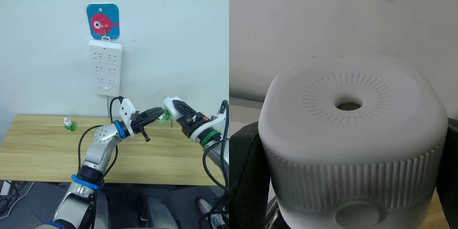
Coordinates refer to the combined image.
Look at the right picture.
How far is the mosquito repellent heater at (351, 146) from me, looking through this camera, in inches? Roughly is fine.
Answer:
About 3 inches.
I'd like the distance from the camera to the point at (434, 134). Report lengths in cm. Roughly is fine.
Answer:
About 7 centimeters.
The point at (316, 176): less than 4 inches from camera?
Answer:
Yes.
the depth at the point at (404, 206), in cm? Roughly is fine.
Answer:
About 8 centimeters.
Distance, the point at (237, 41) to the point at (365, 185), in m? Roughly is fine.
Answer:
About 0.22 meters.
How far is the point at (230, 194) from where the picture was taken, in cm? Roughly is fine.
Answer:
About 6 centimeters.
